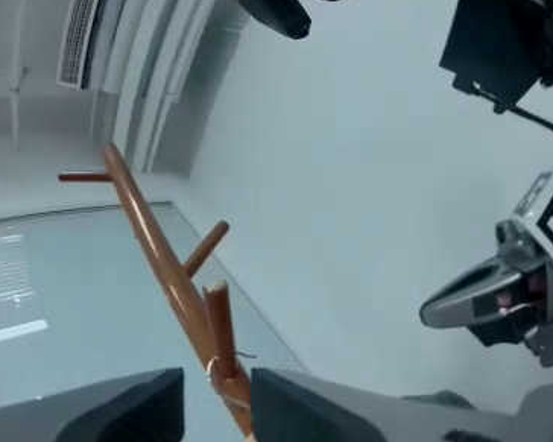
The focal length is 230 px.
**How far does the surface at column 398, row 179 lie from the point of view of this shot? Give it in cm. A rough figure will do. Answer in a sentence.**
The surface at column 398, row 179 is at a depth of 86 centimeters.

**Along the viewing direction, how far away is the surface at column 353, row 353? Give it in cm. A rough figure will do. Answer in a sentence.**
Measured from the camera, the surface at column 353, row 353 is 92 centimeters away.

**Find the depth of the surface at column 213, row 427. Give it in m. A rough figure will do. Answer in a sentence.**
From where the picture was taken, the surface at column 213, row 427 is about 0.53 meters away.

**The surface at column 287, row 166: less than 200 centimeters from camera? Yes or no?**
yes

